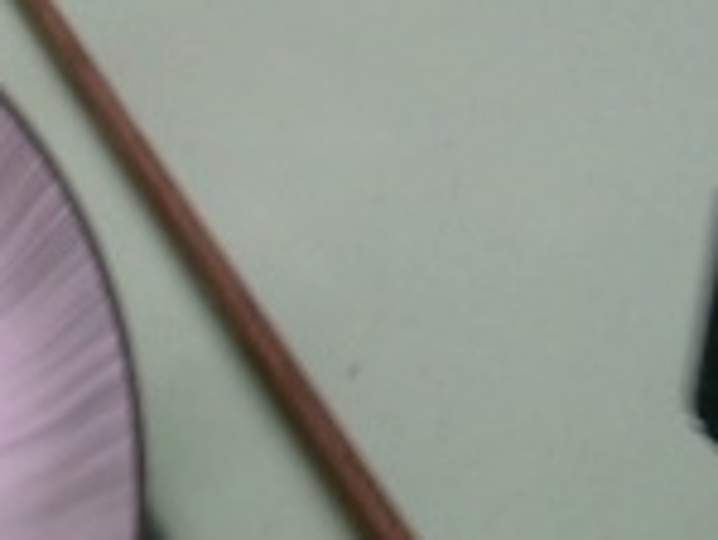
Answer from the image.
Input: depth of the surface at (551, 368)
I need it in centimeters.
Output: 19.2 cm
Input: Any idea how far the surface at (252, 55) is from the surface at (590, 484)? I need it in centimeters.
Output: 9.9 cm
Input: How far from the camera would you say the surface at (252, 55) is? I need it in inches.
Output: 8.0 in
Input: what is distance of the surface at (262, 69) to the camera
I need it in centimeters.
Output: 20.3 cm
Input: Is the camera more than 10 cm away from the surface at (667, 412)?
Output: yes
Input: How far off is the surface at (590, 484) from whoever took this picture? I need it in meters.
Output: 0.183 m
